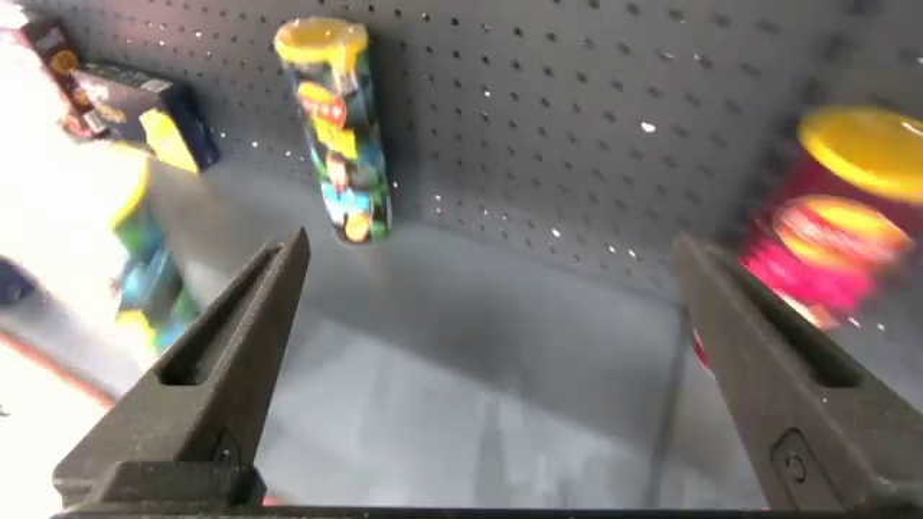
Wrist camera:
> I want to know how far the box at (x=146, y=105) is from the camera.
557 mm from the camera.
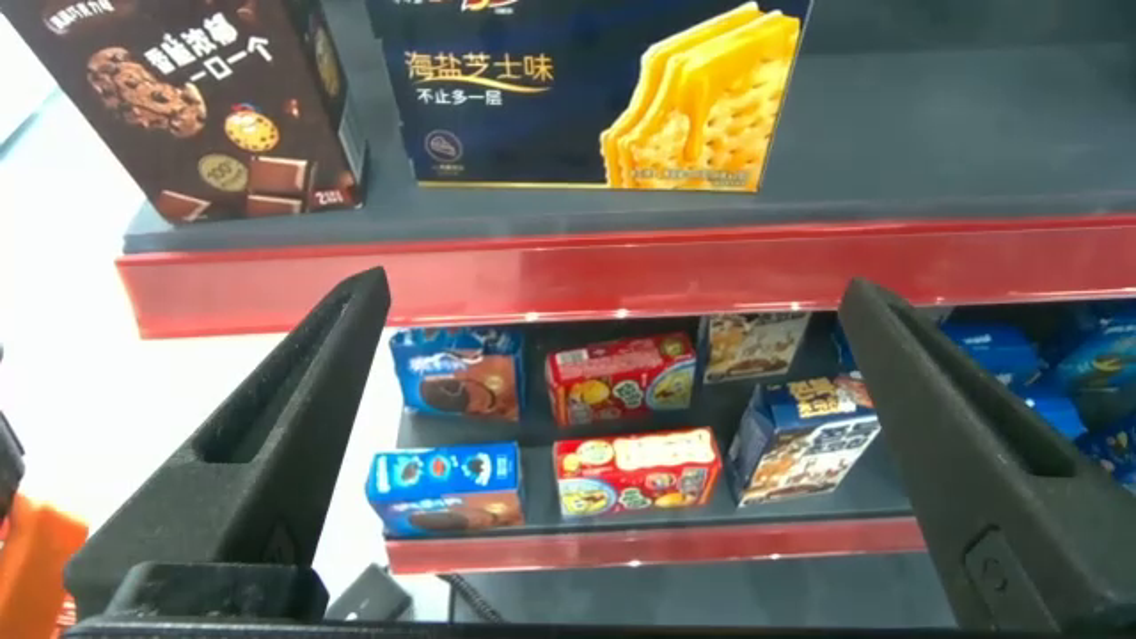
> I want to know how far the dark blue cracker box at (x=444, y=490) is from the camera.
526 mm from the camera.
